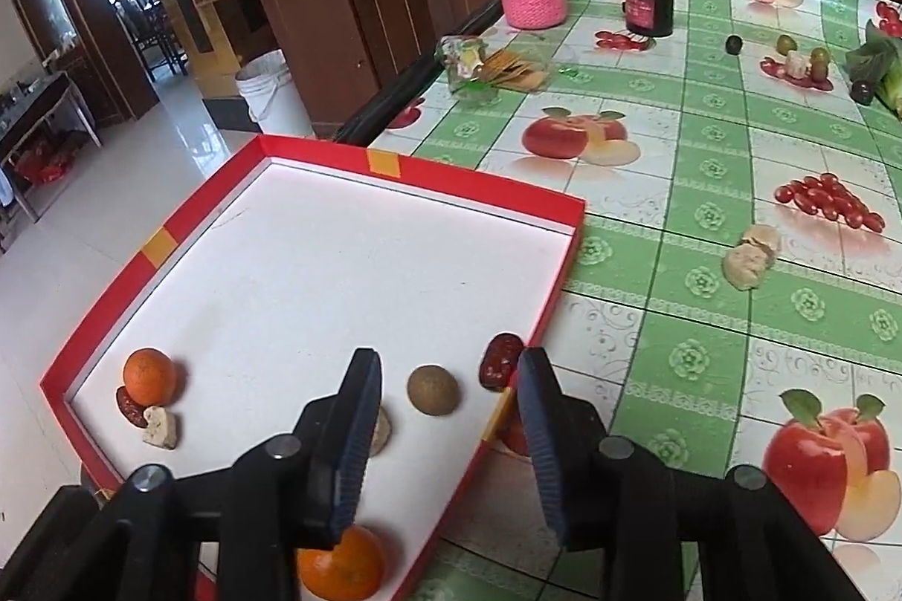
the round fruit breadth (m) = 0.024
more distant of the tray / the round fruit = tray
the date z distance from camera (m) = 0.201
